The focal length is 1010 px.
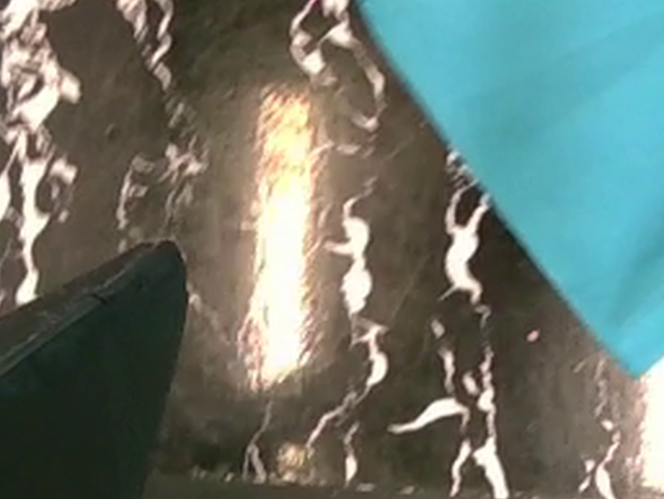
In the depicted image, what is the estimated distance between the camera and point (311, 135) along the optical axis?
1.030 feet

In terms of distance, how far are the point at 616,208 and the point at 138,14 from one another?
0.159m

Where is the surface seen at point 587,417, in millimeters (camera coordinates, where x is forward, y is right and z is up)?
(311, 80, -52)

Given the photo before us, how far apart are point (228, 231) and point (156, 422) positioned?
0.584 ft

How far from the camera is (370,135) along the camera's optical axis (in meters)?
0.311

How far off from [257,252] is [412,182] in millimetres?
53

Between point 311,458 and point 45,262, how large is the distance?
0.104 meters

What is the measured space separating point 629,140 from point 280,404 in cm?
13.6

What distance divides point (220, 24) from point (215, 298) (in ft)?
0.280

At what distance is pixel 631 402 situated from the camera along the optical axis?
30.8 cm

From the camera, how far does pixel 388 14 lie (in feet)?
0.987

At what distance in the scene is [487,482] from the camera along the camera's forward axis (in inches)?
12.58

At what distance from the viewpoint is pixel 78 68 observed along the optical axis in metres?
0.324

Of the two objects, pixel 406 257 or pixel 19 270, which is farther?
pixel 19 270

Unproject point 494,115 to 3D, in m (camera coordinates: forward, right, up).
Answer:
(0.300, 0.049, 0.041)

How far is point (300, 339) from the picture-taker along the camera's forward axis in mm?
324

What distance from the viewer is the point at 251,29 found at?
312 mm

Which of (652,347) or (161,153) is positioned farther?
(161,153)

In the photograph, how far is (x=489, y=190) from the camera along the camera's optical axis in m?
0.304

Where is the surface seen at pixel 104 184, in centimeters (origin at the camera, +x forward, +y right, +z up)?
(32.7, -7.0, 2.1)
